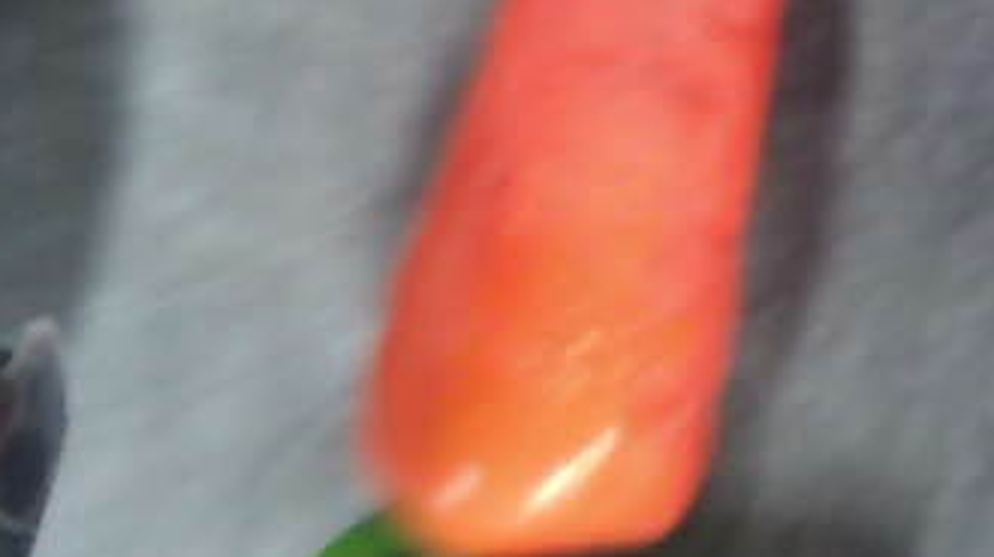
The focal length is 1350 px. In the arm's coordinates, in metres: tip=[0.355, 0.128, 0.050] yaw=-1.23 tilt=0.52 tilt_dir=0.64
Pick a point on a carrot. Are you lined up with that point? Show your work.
Carrot: pixel (628, 88)
Spot straight below the gripper: (547, 369)
Offset right in the picture ≈ 0.008 m
Offset up in the picture ≈ 0.029 m
Picture right, in the arm's axes = (cos(yaw), sin(yaw)) = (cos(-1.23), sin(-1.23)) = (0.334, -0.942)
Picture up, in the arm's axes = (-sin(yaw), cos(yaw)) = (0.942, 0.334)
Move = offset right × picture right + offset up × picture up = 0.008 × (0.334, -0.942) + 0.029 × (0.942, 0.334) = (0.030, 0.002) m
New position = tip + move = (0.355, 0.128) + (0.030, 0.002) = (0.385, 0.130) m
Distance to move = √(0.030² + 0.002²) = 0.030 m
Lined up (within 0.02 m)? 0.030 ≥ 0.02, so no
